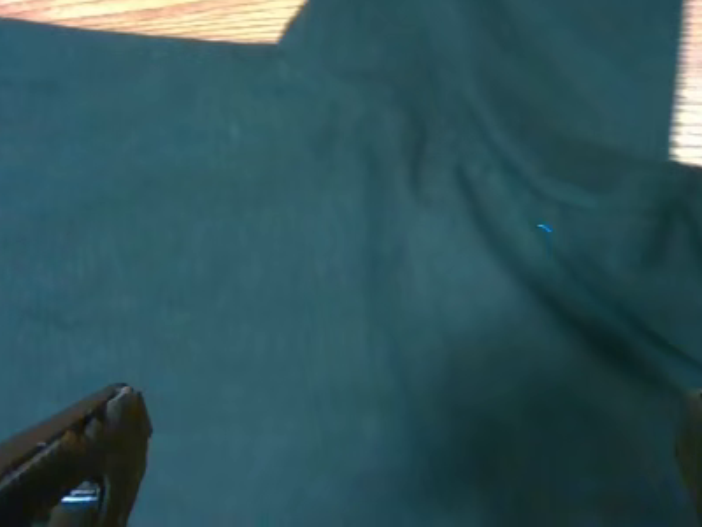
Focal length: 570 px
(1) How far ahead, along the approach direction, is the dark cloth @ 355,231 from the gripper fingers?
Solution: 14 centimeters
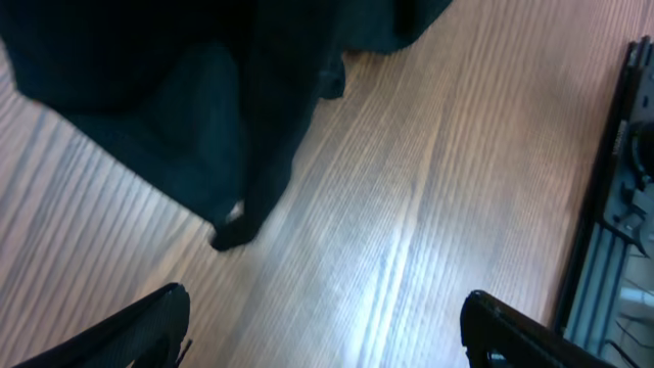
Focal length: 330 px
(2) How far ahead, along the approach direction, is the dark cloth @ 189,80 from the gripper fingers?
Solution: 18 centimeters
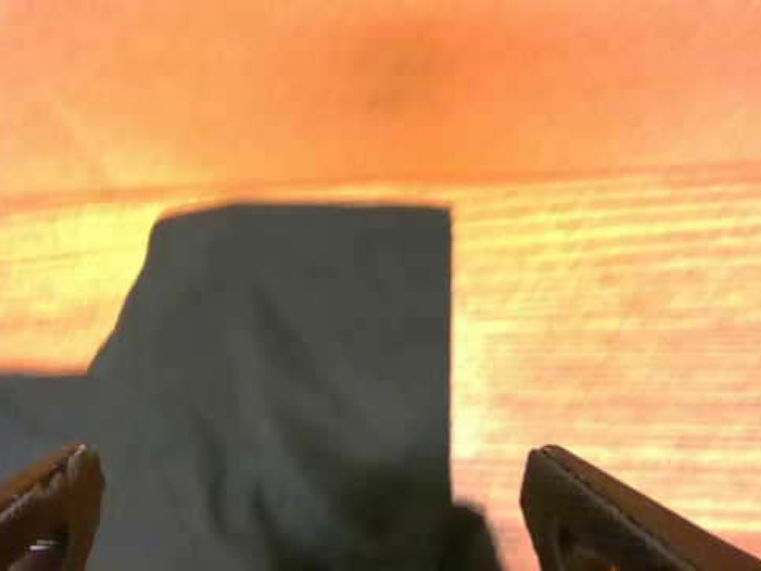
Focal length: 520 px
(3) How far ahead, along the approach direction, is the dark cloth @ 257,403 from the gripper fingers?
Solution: 12 centimeters
